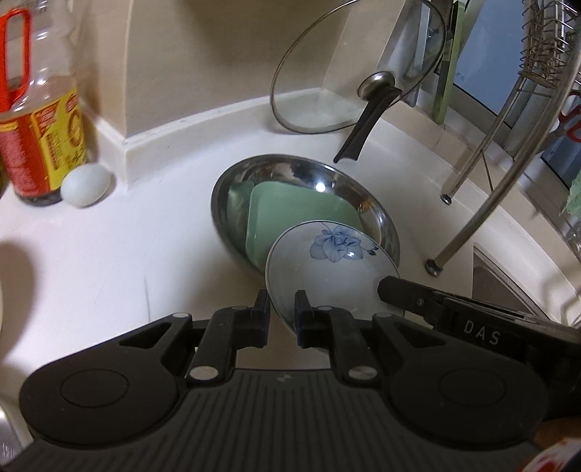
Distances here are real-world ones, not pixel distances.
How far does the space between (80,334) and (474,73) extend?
0.86 meters

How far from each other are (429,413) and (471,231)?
0.31 m

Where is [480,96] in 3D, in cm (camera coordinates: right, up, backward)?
(50.0, 33.7, -48.8)

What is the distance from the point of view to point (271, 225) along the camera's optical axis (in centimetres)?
30.0

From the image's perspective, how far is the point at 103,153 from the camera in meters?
0.27

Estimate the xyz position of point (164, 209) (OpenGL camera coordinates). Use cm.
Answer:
(-13.0, 2.2, -27.4)

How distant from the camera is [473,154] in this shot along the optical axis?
17.87 inches

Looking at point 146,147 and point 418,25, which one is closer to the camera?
point 146,147

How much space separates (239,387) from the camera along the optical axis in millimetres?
54

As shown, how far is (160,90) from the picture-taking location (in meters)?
0.24

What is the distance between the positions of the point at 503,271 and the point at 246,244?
1.724 feet

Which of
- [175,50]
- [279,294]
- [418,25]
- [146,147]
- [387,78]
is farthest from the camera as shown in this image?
[418,25]

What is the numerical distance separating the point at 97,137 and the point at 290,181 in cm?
25.9

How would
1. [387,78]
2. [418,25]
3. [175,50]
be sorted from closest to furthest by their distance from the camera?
[175,50]
[387,78]
[418,25]

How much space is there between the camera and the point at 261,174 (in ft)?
1.04

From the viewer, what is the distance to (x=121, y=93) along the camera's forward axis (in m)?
0.21

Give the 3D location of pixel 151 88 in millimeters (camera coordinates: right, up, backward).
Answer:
(-138, 148, -232)

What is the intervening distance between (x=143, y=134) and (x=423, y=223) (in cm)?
42.9

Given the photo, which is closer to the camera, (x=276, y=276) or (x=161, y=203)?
(x=276, y=276)

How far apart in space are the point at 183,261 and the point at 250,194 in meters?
0.11

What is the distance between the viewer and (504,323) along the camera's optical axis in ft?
0.24

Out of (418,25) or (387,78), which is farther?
(418,25)

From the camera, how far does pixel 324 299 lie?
173mm
